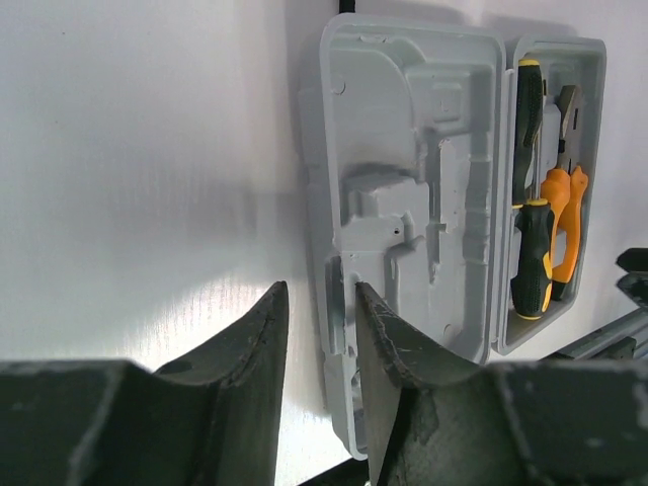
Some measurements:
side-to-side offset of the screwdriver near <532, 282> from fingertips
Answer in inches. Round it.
Right: 6 inches
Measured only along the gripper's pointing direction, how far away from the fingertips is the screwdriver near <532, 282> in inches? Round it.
3 inches
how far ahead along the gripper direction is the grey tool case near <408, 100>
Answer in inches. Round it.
4 inches
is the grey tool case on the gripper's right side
Yep
